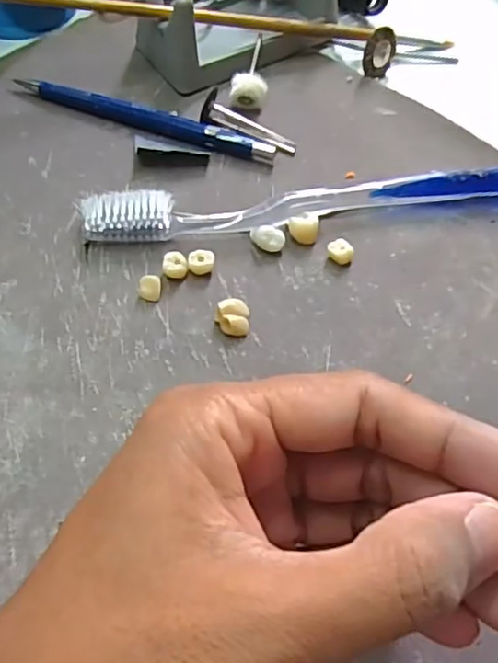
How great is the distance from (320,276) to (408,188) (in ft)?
0.179

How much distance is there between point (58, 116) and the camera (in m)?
0.282

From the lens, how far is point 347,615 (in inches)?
4.21

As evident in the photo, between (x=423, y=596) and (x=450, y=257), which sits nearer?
(x=423, y=596)

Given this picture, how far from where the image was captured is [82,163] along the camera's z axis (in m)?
0.266

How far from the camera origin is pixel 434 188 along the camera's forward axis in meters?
0.254

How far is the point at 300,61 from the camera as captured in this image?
1.030 feet

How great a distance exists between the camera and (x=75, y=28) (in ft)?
1.070

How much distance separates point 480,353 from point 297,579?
0.140 meters

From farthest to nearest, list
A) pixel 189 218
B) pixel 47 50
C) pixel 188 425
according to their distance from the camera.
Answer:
pixel 47 50, pixel 189 218, pixel 188 425

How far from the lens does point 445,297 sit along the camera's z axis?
0.773 ft

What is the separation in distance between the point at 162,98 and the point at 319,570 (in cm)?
24.8

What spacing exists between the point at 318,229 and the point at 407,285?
0.140 ft

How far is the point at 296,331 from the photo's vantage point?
0.223 m

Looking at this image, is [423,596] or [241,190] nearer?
[423,596]

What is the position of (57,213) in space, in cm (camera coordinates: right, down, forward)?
(-8.1, -5.0, 24.9)

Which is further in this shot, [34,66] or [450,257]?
[34,66]

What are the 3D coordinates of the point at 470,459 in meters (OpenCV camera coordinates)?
(0.048, 0.028, 0.133)

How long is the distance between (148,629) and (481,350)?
16.3 cm

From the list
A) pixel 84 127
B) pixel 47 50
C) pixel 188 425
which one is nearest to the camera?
pixel 188 425

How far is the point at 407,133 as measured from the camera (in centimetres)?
28.3

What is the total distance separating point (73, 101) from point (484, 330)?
21.1cm

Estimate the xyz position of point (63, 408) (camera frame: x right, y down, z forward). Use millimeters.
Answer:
(-63, 26, 202)
